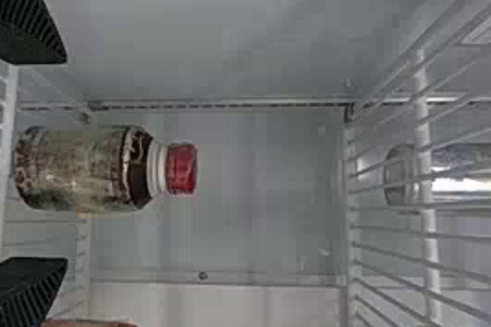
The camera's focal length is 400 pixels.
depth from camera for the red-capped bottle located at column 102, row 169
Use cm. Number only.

27

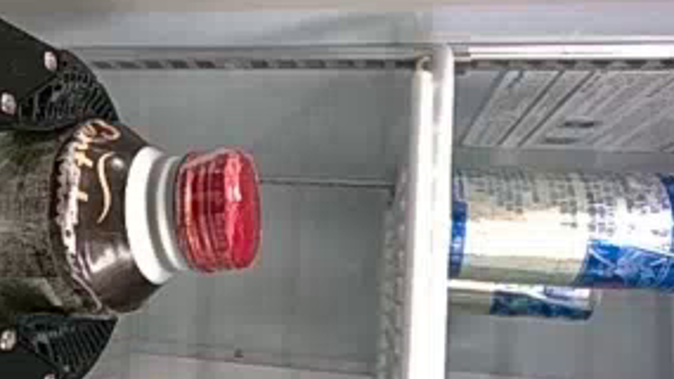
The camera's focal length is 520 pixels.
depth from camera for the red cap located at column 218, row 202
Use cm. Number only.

13

